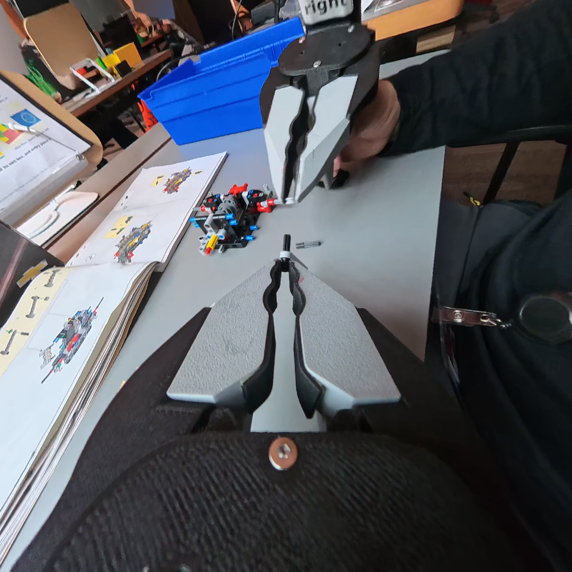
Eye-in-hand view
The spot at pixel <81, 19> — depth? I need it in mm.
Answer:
around 1384 millimeters
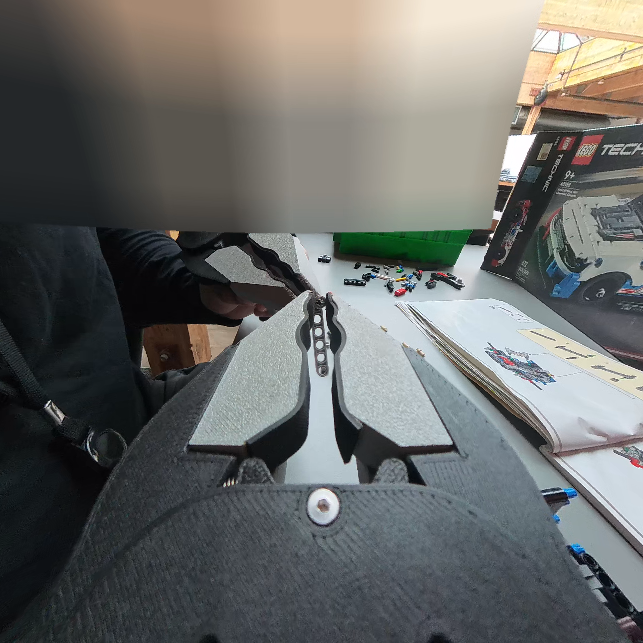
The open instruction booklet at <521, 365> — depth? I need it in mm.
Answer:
around 306 millimeters
